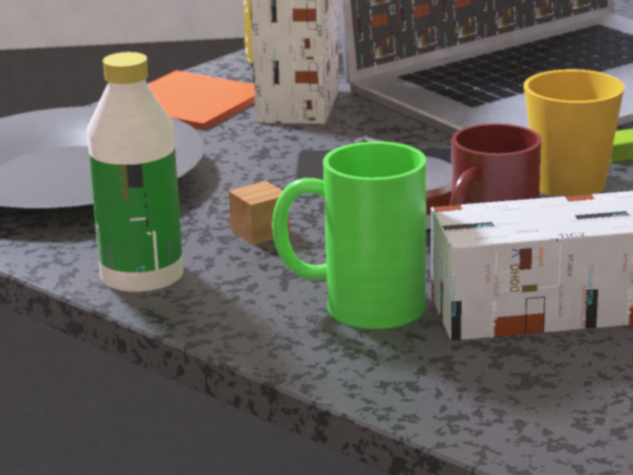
For this image, determine the depth of pixel (433, 279). Round it.
Answer:
roughly 1.2 metres
How far does the bottle at (134, 181) sit from the tile at (201, 98)? Round it.
Answer:
roughly 0.4 metres
If I drew a straight line from the cup at (574, 128) to the mug at (367, 234), how long would it be? Round it.
Answer:
roughly 0.3 metres
Can you estimate how far pixel (433, 279) is from pixel (509, 100)? Round it.
Answer:
roughly 0.4 metres
Camera distance of the tile at (201, 98)? Round it.
Answer:
roughly 1.6 metres
